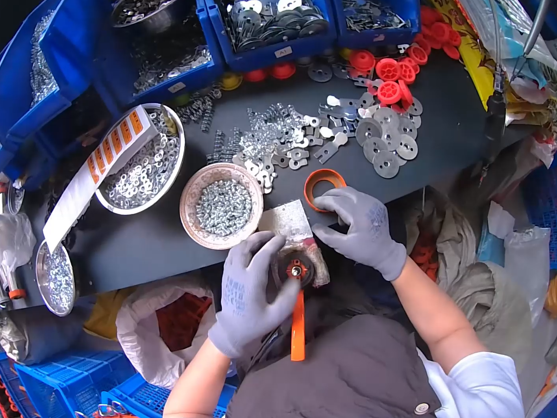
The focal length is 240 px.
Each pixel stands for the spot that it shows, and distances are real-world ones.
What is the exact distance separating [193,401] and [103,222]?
0.366 metres

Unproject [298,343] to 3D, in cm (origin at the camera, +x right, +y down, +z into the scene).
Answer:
(2.8, 17.3, 27.7)

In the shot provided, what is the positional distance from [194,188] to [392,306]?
17.51 inches

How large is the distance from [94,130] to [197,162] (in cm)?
20.5

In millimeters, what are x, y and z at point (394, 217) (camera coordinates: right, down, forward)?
(263, 20, 502)

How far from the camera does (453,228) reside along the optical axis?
59.5cm

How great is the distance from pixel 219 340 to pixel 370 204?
0.269m

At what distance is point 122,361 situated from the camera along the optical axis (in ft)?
2.654

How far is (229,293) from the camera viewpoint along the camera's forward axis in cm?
27.7

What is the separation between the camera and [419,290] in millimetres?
299

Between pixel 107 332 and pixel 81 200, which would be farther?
pixel 107 332

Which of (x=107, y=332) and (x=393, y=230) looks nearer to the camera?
(x=393, y=230)

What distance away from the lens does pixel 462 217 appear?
0.626 meters

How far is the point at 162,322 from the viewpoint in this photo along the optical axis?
2.333 ft

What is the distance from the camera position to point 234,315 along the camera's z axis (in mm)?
268

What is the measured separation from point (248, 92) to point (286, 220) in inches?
9.38

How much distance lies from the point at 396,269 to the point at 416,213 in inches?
14.81

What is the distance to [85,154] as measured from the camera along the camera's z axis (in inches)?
13.06

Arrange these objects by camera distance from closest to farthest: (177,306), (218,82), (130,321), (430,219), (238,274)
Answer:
(238,274) → (218,82) → (130,321) → (430,219) → (177,306)

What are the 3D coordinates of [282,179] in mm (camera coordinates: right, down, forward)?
(6, -46, 377)

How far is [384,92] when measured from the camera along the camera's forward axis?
375 millimetres

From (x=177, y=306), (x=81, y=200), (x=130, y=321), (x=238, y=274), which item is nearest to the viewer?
(x=238, y=274)

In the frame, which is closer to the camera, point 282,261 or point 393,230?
point 282,261
